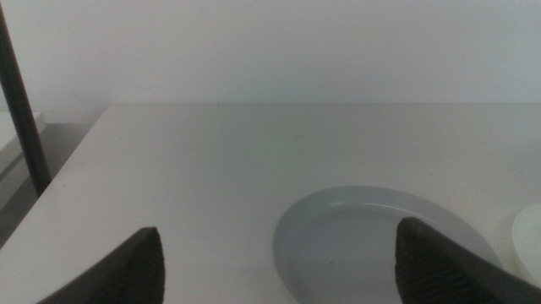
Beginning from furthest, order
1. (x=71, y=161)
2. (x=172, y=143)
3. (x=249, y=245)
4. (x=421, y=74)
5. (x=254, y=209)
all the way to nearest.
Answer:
(x=421, y=74) > (x=172, y=143) > (x=71, y=161) > (x=254, y=209) > (x=249, y=245)

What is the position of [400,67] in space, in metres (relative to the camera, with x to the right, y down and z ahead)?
(0.196, -0.136, 0.598)

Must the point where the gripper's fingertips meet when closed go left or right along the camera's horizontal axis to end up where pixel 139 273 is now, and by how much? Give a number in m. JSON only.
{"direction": "left", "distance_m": 0.038}

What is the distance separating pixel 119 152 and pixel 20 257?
18.1 centimetres

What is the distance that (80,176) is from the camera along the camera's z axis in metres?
0.432

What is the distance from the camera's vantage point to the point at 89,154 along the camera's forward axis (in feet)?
1.562

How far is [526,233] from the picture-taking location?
361mm

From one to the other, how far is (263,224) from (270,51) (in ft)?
1.004

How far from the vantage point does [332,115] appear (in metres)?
0.593

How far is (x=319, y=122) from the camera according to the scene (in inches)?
22.36

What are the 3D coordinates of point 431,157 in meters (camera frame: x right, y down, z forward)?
(0.198, 0.004, 0.486)

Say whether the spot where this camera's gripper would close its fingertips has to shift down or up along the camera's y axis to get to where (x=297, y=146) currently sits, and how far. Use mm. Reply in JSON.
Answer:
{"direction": "up", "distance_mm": 38}

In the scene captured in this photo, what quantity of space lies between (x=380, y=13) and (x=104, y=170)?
43.0 cm

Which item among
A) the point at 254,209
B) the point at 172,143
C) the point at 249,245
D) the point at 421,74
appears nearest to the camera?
the point at 249,245

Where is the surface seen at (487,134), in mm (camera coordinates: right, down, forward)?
(301, -27, 545)

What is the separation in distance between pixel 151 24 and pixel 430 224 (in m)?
0.453

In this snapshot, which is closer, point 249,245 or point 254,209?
point 249,245

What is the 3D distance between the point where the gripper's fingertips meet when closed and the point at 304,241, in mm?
237

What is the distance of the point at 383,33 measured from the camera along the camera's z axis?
0.570 meters

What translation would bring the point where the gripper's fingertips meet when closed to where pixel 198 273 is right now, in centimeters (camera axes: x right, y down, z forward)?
(-6.7, 7.0, 19.7)

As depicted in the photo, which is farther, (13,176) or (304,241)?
(13,176)

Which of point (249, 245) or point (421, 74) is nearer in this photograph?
point (249, 245)

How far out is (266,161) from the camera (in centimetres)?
46.9

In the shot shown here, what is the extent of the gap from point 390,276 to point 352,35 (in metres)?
0.377

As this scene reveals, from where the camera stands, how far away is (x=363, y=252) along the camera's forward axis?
340mm

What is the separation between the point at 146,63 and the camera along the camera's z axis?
58.1 centimetres

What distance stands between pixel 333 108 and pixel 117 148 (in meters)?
0.328
